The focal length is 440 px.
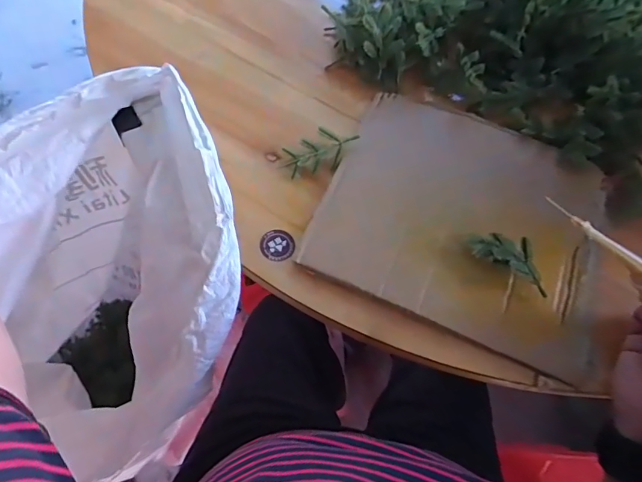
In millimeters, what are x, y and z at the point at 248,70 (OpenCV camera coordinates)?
(-92, -213, 550)

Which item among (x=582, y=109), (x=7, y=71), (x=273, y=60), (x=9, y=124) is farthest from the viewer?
(x=7, y=71)

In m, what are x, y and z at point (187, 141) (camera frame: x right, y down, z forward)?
(-0.132, -0.097, 0.430)

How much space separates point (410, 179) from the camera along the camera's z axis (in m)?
0.48

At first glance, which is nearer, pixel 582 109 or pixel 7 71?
pixel 582 109

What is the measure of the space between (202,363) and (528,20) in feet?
1.67

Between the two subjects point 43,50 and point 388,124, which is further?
point 43,50

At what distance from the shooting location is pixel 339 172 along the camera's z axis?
474mm

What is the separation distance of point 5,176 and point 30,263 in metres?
0.10

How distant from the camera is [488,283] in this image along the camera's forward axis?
0.44 metres

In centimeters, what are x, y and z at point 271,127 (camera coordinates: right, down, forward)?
(-5.6, -12.6, 49.5)

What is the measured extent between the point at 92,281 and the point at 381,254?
555 mm

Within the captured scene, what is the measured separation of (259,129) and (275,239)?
0.446 ft

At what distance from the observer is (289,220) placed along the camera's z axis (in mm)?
454

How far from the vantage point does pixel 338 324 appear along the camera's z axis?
41.9 cm

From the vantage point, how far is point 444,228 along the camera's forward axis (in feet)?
1.53

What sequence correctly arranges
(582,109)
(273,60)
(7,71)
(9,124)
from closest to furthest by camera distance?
(9,124)
(582,109)
(273,60)
(7,71)

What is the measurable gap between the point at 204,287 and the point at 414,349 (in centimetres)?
20.2

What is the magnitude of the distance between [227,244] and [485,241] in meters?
0.25

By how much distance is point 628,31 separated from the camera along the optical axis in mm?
516

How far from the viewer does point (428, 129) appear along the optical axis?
51.6 centimetres

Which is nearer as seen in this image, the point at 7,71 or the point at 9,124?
the point at 9,124

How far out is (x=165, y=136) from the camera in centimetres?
45.9
